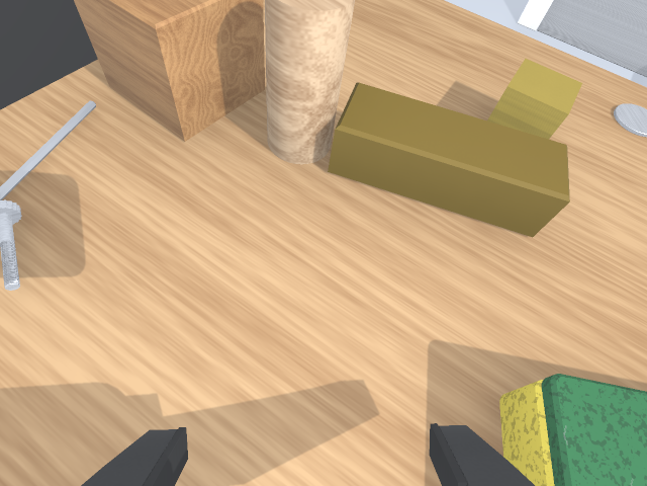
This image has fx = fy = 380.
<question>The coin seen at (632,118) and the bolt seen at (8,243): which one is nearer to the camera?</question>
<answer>The bolt</answer>
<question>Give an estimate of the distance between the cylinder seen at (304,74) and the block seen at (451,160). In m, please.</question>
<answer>About 0.062 metres</answer>
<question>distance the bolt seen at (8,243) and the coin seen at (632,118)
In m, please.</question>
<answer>About 0.297 metres</answer>
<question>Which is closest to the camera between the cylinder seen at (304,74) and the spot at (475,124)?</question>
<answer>The cylinder seen at (304,74)</answer>
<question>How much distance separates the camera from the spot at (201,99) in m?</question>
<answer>About 0.162 metres</answer>
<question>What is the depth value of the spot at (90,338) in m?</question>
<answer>About 0.122 metres</answer>
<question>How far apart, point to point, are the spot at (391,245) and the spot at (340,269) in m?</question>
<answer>About 0.024 metres</answer>
